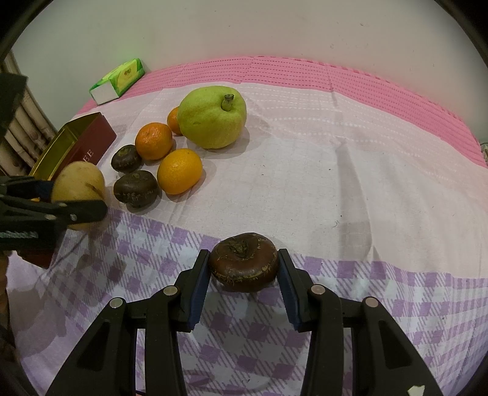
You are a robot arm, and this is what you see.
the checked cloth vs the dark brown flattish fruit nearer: The dark brown flattish fruit
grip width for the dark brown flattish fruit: 38 millimeters
